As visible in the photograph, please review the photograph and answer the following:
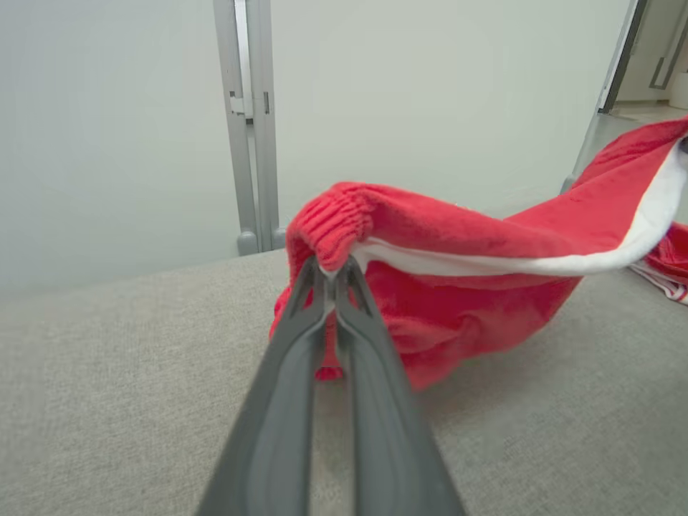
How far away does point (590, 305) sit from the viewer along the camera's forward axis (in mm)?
329

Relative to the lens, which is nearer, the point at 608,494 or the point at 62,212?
the point at 608,494

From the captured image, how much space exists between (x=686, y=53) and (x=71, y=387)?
17.211ft

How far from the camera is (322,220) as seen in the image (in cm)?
9.5

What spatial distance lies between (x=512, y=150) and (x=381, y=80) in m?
0.450

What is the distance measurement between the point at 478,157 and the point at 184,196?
2.266 ft

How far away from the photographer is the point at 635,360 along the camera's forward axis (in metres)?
0.276

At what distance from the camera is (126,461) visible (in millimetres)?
185

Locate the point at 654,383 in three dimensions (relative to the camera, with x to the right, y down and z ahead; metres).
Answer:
(0.223, 0.090, 0.259)

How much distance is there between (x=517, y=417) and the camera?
0.228 meters

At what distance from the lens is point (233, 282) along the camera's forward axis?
1.108ft

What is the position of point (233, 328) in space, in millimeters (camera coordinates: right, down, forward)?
(-89, 57, 278)

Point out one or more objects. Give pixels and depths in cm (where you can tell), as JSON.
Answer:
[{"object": "shorts", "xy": [470, 300]}, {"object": "metal post", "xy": [249, 122], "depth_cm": 59.8}]

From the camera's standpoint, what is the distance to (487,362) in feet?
0.862

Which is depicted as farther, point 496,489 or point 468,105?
point 468,105

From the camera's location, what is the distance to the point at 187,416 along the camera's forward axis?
0.691 ft

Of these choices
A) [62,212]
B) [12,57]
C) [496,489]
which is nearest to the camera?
[496,489]

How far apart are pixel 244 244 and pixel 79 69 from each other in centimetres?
38.8
